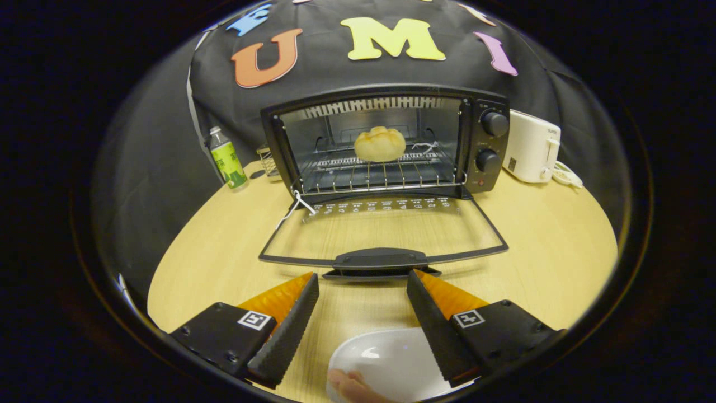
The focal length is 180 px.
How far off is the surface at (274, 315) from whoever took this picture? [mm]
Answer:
About 73 millimeters
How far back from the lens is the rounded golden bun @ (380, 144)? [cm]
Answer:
About 21.8 centimeters
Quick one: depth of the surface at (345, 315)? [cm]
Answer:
About 13.8 centimeters
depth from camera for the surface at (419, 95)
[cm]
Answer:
About 16.2 centimeters
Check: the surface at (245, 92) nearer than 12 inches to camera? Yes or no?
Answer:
No
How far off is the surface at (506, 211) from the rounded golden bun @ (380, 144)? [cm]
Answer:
About 22.9 centimeters
